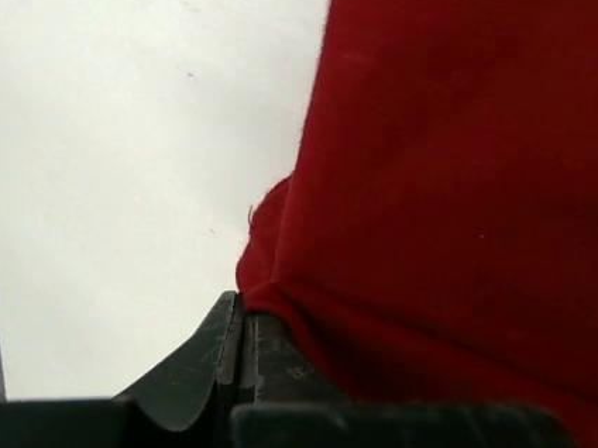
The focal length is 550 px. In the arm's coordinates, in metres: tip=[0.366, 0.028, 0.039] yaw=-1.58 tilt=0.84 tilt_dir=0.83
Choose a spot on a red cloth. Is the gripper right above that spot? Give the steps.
Red cloth: pixel (490, 227)
Going straight down, the gripper lands at: (257, 302)
Gap right in the picture: about 0.057 m
Gap up in the picture: about 0.033 m
Picture right, in the arm's axes = (cos(yaw), sin(yaw)) = (cos(-1.58), sin(-1.58)) = (-0.009, -1.000)
Picture up, in the arm's axes = (-sin(yaw), cos(yaw)) = (1.000, -0.009)
Move = gap right * picture right + gap up * picture up = 0.057 * (-0.009, -1.000) + 0.033 * (1.000, -0.009) = (0.032, -0.057) m
Target = tip + move = (0.366, 0.028) + (0.032, -0.057) = (0.398, -0.029) m
Distance to move = sqrt(0.032^2 + (-0.057)^2) = 0.065 m
Lined up (within 0.02 m)? 0.065 >= 0.02, so no
